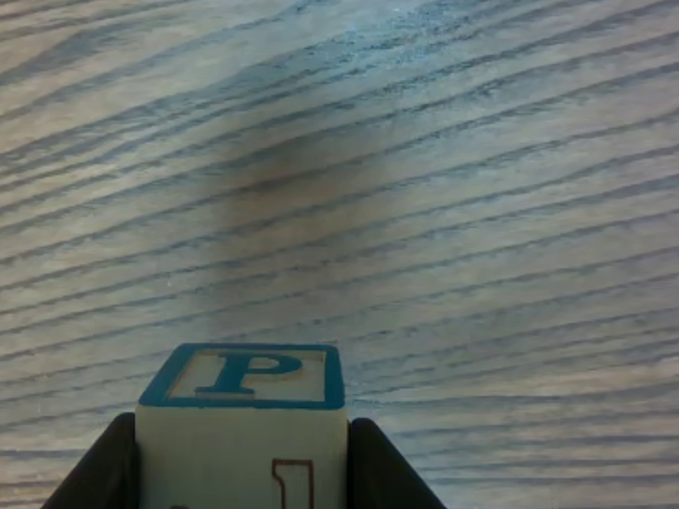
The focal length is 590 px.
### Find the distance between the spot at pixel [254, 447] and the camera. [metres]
0.079

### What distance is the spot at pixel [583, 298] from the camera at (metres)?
0.178

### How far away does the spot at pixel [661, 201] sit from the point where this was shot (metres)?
0.174

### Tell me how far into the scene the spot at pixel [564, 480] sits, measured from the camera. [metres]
0.188

